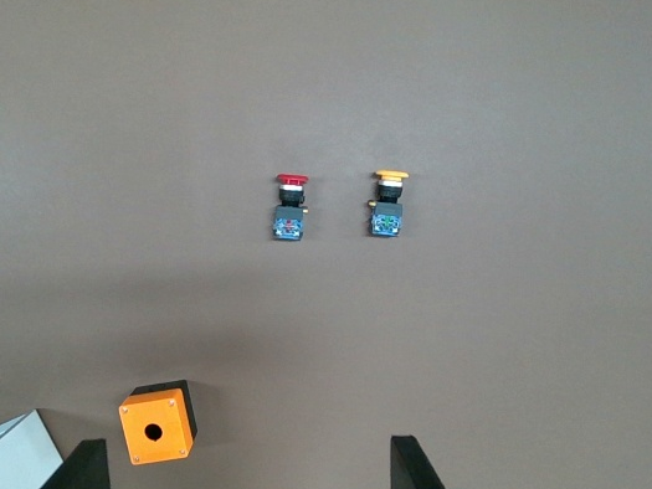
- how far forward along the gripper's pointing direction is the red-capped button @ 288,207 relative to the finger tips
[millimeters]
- Looks like 423 mm.
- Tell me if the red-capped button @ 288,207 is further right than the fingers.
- Yes
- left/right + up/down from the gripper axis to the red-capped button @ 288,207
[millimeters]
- Shift 24 mm right and 87 mm up.
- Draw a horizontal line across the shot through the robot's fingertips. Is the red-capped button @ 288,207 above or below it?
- In the shot, the red-capped button @ 288,207 is above the robot's fingertips.
